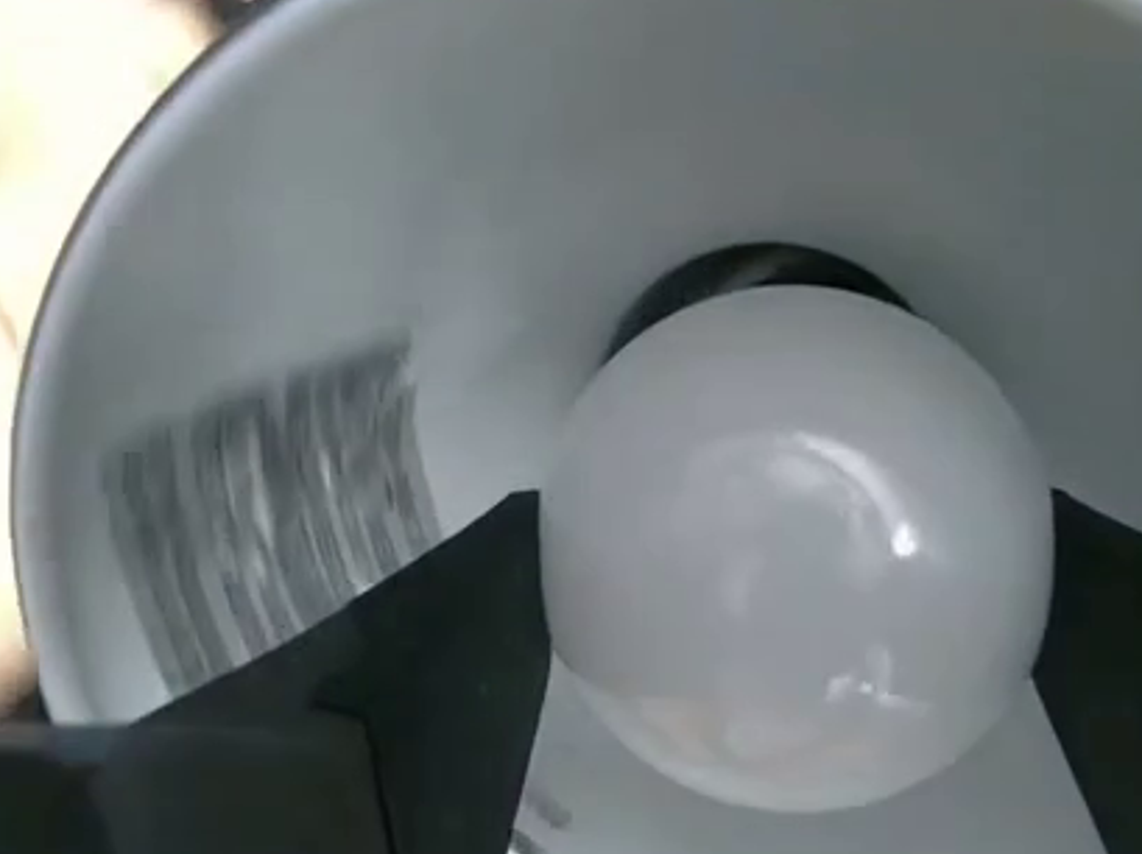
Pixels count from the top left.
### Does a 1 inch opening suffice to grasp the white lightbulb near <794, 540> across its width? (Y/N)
N.

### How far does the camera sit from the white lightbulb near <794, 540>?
3.3 inches.

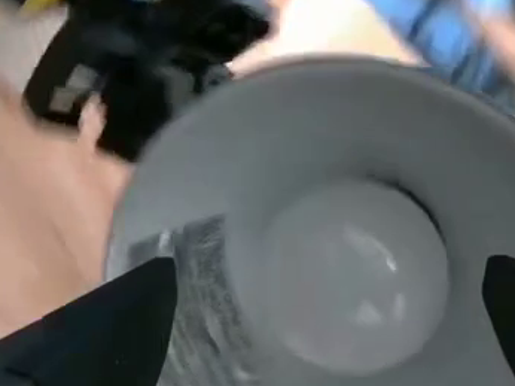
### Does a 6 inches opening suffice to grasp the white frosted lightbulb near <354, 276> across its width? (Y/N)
Y.

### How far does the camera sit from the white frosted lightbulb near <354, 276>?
7.0 inches.

